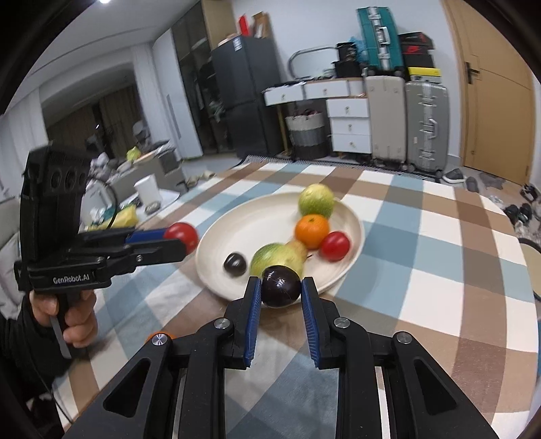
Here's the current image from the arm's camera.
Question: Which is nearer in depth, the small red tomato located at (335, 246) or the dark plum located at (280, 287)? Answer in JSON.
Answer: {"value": "dark plum"}

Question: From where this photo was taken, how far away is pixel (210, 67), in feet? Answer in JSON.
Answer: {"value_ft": 5.9}

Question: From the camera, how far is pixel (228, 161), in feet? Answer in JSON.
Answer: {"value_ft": 8.2}

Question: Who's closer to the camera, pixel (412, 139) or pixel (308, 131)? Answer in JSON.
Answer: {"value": "pixel (412, 139)"}

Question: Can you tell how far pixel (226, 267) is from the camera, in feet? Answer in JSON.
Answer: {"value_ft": 0.7}

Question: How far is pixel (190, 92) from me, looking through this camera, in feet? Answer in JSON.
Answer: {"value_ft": 7.2}

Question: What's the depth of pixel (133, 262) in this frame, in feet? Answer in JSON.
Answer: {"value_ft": 0.4}

